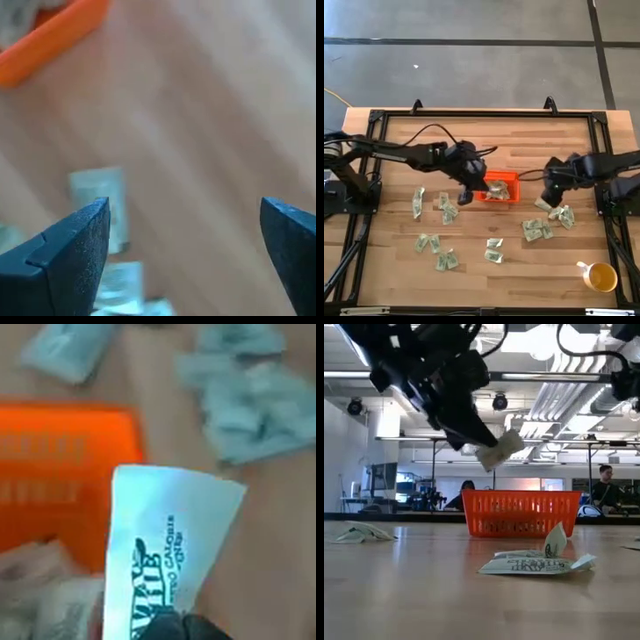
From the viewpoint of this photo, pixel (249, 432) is 306 millimetres away.
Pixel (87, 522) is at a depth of 250 millimetres.
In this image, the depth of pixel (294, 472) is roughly 300 millimetres.
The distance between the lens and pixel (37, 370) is 300 millimetres.
